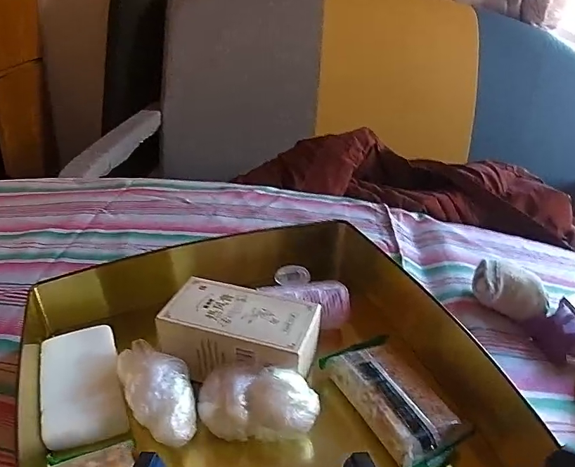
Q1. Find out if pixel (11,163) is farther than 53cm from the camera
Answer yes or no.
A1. Yes.

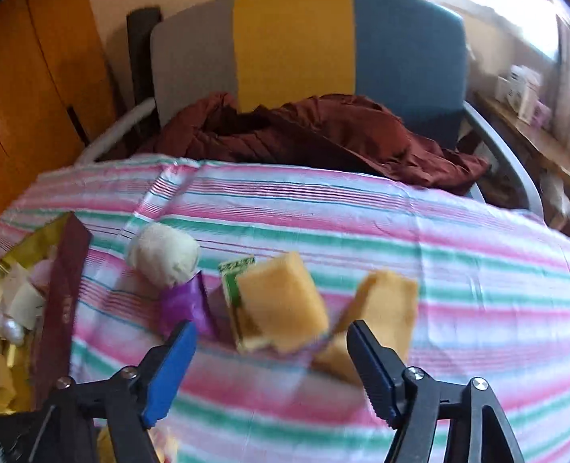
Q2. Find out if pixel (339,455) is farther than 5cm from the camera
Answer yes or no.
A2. Yes.

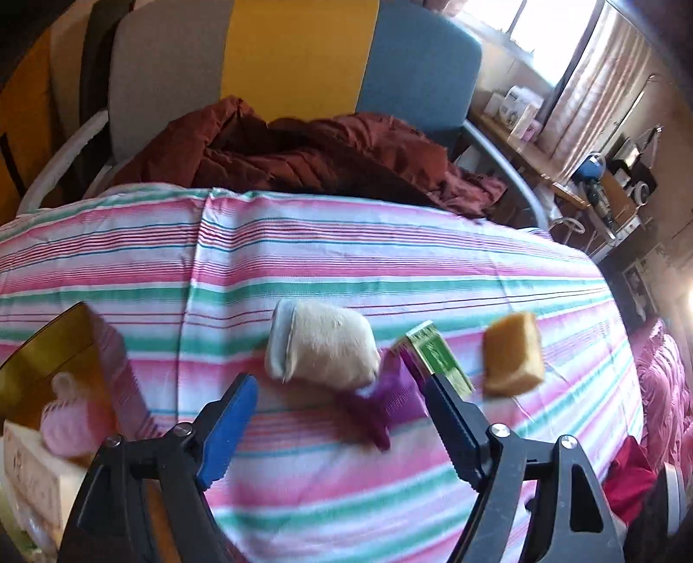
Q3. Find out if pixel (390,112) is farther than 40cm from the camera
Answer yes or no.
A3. Yes.

